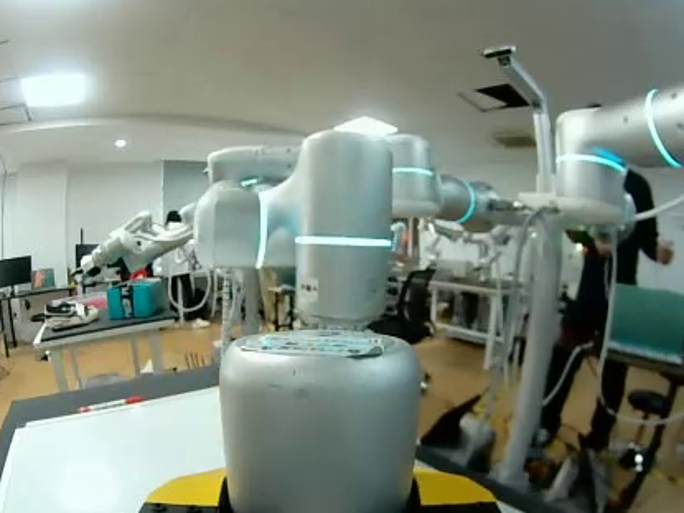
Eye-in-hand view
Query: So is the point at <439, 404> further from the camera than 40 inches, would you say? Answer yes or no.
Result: yes
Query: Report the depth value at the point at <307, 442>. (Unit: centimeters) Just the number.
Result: 6.2
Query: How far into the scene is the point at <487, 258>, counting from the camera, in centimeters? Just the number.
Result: 344.1
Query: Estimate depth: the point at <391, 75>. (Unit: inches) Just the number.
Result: 113.2
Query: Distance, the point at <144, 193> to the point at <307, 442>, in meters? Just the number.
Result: 5.359
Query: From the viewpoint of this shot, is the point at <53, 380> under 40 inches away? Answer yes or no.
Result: no
